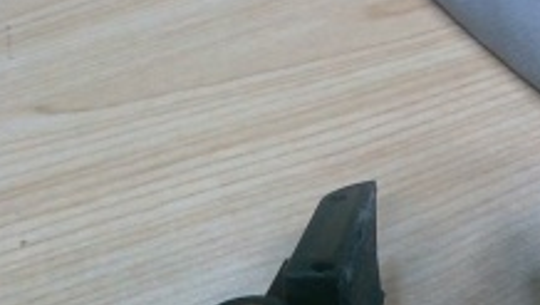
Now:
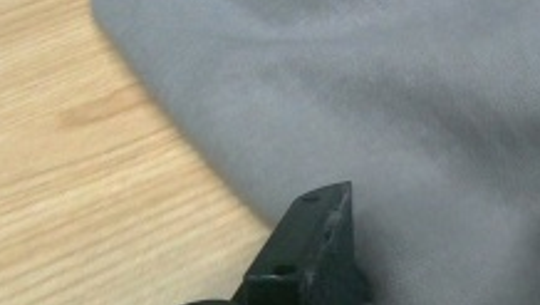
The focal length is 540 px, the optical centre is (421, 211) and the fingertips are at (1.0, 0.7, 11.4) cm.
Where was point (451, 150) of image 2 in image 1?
out of view
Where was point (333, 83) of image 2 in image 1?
out of view
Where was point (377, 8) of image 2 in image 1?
out of view
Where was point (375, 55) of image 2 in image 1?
out of view
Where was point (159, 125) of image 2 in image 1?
[447, 22]
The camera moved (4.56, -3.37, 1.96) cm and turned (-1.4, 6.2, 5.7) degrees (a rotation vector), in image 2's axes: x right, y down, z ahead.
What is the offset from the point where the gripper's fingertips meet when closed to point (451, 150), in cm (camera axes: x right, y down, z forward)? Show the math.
In image 1: out of view, so can't triangulate
Depth by eye ≈ 11.1 cm
Right of the camera = (x − centre x) × depth ÷ focal length = (451 − 421) × 11.1 ÷ 540 = 0.6 cm
Down from the camera = (y − centre y) × depth ÷ focal length = (150 − 211) × 11.1 ÷ 540 = -1.3 cm
From the fingertips = (right, down, depth) − fingertips = (0.6, -1.3, 11.1) − (1.0, 0.7, 11.4) = (-0.4, -2.0, -0.3) cm
Between the fingers? no
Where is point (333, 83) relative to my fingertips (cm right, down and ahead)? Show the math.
In image 1: out of view, so can't triangulate
Depth by eye ≈ 11.9 cm
Right of the camera = (x − centre x) × depth ÷ focal length = (333 − 421) × 11.9 ÷ 540 = -1.9 cm
Down from the camera = (y − centre y) × depth ÷ focal length = (83 − 211) × 11.9 ÷ 540 = -2.8 cm
From the fingertips = (right, down, depth) − fingertips = (-1.9, -2.8, 11.9) − (1.0, 0.7, 11.4) = (-2.9, -3.5, 0.5) cm
Between the fingers? no
